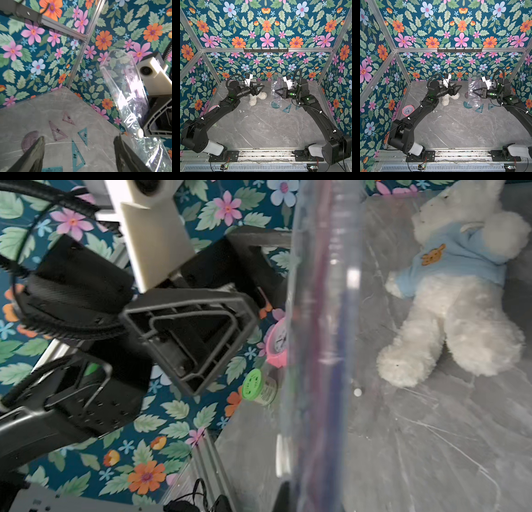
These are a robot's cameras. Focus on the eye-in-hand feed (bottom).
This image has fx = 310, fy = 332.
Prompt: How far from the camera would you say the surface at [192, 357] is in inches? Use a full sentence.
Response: Seen from the camera, the surface at [192, 357] lies at a depth of 7.7 in.

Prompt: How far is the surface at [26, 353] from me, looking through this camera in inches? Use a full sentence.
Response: Relative to the camera, the surface at [26, 353] sits at a depth of 26.9 in.

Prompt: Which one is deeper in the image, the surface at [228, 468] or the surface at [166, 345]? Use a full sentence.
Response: Between the surface at [166, 345] and the surface at [228, 468], the greater distance from the camera belongs to the surface at [228, 468].

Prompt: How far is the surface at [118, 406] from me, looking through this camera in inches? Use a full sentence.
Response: The z-distance from the camera to the surface at [118, 406] is 11.4 in.

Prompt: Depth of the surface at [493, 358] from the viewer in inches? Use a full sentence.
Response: In this image, the depth of the surface at [493, 358] is roughly 10.9 in.

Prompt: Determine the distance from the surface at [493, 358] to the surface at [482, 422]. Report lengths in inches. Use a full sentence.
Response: The straight-line distance between the surface at [493, 358] and the surface at [482, 422] is 4.6 in.

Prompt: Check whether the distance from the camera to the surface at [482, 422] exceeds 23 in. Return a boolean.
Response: false

